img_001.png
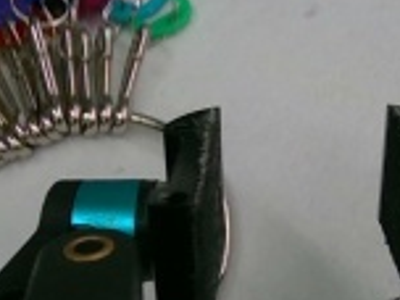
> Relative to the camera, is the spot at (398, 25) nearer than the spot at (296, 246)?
no
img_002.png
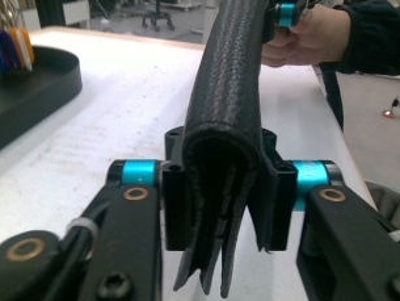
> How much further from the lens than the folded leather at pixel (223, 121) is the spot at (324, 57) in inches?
10.4 inches
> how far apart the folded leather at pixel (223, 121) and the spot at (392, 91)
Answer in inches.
109.0 inches
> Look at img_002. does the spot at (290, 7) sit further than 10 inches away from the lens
no
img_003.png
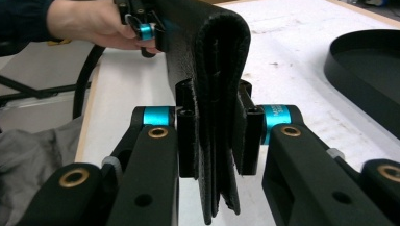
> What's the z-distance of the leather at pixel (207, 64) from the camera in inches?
3.2 inches
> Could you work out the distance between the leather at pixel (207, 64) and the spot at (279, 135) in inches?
1.4 inches
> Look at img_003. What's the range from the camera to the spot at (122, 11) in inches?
9.0 inches
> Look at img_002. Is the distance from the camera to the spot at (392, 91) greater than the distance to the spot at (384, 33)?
yes
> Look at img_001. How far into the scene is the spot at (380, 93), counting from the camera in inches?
6.4 inches
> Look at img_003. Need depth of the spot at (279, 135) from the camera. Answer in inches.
2.9 inches
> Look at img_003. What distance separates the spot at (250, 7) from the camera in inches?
20.7 inches
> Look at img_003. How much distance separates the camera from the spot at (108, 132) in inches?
9.6 inches
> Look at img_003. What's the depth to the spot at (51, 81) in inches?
66.9 inches
